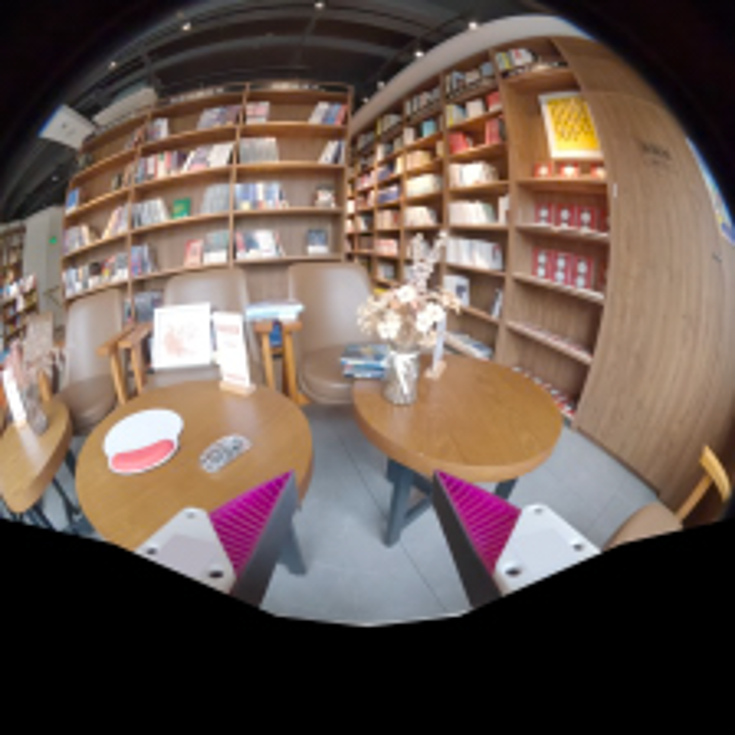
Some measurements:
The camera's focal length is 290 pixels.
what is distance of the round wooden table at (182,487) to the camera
0.40 metres
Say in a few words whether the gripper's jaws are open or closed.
Open
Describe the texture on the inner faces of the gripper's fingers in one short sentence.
They are magenta with rows of thin parallel ridges.
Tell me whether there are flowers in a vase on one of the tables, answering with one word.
Yes
